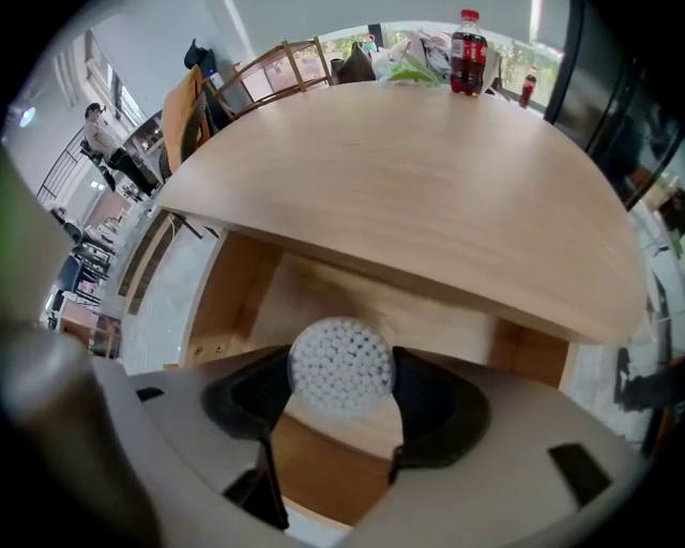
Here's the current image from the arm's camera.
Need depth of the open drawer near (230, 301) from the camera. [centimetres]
17.0 cm

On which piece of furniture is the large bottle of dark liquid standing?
Table

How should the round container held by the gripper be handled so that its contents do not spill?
It should be gripped gently but securely and kept upright.

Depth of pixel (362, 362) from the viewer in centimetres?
7.8 cm

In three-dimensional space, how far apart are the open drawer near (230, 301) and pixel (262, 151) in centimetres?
17.6 cm

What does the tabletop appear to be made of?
The tabletop appears to be made of light-coloured wood or a wood-effect material.

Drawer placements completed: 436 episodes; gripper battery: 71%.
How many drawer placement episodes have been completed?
436 episodes

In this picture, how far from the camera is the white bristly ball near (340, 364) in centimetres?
7.9 cm

